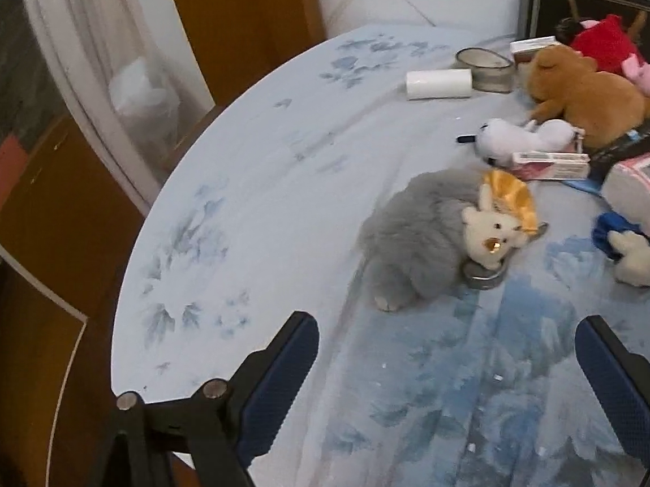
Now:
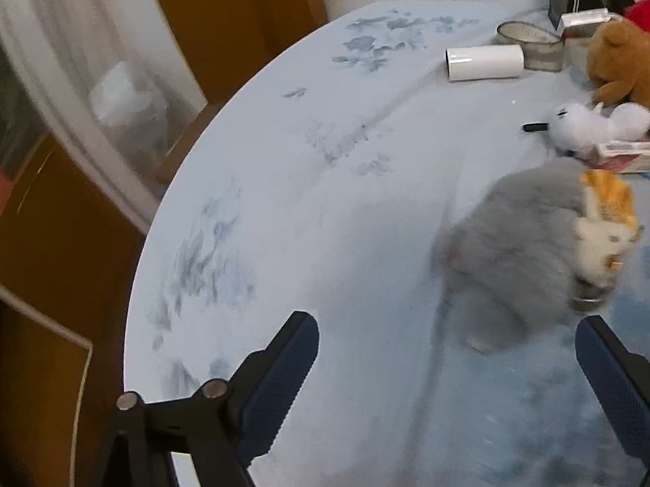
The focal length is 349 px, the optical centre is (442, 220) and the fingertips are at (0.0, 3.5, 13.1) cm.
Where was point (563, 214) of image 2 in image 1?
[454, 203]
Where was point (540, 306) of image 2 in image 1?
[424, 272]
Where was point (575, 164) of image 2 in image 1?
[483, 167]
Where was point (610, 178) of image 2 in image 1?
[507, 178]
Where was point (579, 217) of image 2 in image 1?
[469, 206]
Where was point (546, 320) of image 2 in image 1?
[434, 289]
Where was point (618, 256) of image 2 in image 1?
[499, 240]
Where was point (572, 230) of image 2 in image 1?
[460, 216]
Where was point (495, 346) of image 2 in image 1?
[394, 306]
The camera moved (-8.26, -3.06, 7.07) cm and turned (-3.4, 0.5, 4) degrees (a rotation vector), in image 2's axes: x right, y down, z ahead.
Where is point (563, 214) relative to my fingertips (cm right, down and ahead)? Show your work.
Same point in image 1: (454, 203)
Lens distortion: small
With the camera's turn undone = (454, 203) rotated by (3.4, -0.5, -4) degrees = (449, 181)
Disparity in x = 449 − 563 = -114 px
Pixels from centre = 449 − 442 = 7 px
Depth = (focal length × move right − pixels from centre × move ahead) ÷ disparity = (349 × (-8.26) − 7 × 7.07) ÷ (-114) = (-2882.74 − 49.49) ÷ (-114) = -2932.23 ÷ (-114) = 25.7 cm
Right of the camera ≈ 9.3 cm
Down from the camera ≈ -0.5 cm
Offset = (right, down, depth) − fingertips = (9.3, -0.5, 25.7) − (0.0, 3.5, 13.1) = (9.3, -4.0, 12.6) cm
If I closed now, would that point be between the fingertips? no
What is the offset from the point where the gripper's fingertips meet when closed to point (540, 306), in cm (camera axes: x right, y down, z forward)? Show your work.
Same point in image 1: (424, 272)
Lens distortion: small
With the camera's turn undone = (424, 272) rotated by (3.4, -0.5, -4) degrees = (424, 252)
Disparity in x = 424 − 540 = -116 px
Pixels from centre = 424 − 442 = -18 px
Depth = (focal length × move right − pixels from centre × move ahead) ÷ disparity = (349 × (-8.26) − (-18) × 7.07) ÷ (-116) = (-2882.74 − (-127.26)) ÷ (-116) = -2755.48 ÷ (-116) = 23.8 cm
Right of the camera ≈ 7.0 cm
Down from the camera ≈ 6.1 cm
Offset = (right, down, depth) − fingertips = (7.0, 6.1, 23.8) − (0.0, 3.5, 13.1) = (7.0, 2.6, 10.7) cm
If I closed now, would that point be between the fingertips? no
